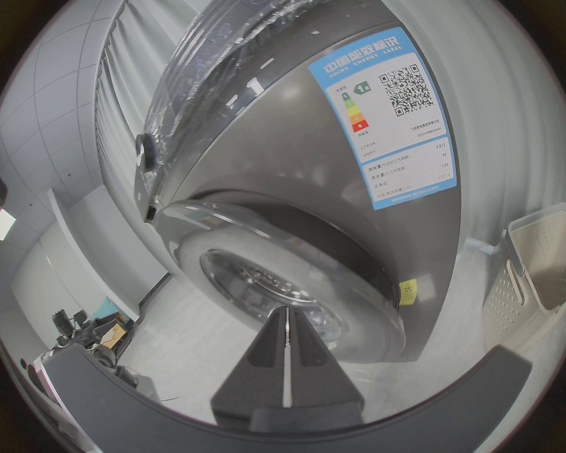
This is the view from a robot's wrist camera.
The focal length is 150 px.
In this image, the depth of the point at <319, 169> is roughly 109 millimetres.
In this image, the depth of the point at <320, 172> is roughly 110 millimetres.
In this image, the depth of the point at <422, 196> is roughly 86 millimetres.
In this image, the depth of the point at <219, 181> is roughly 154 millimetres.
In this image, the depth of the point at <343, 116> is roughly 80 millimetres.
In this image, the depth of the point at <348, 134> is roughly 86 millimetres.
